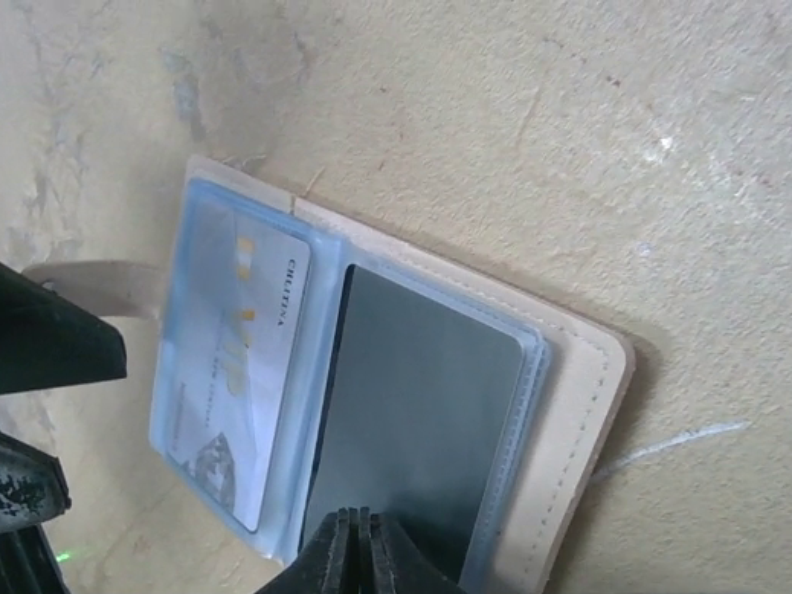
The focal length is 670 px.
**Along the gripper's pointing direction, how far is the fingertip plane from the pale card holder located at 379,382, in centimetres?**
About 3.0 centimetres.

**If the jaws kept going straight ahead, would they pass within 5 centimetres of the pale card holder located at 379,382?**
Yes.

